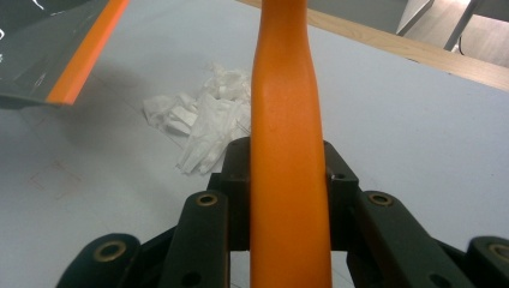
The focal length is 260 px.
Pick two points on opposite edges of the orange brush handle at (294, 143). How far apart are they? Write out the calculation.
True size: about 2.2 cm
Edges: (250, 145), (321, 143)
Apparent size = sqrt((321 - 250)^2 + (145 - 143)^2) = 71 px
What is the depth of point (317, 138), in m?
0.08
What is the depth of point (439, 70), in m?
0.37
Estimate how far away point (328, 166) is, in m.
0.08
